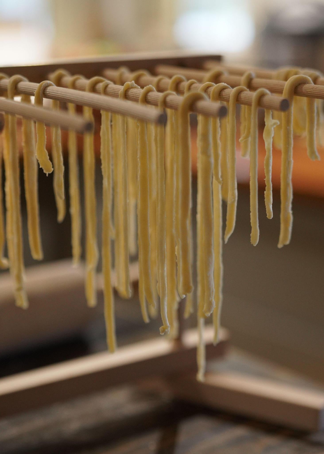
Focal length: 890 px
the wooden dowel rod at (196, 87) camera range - 65.6 centimeters.
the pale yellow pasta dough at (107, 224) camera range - 67.5 centimeters.
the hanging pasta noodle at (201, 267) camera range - 63.6 centimeters.
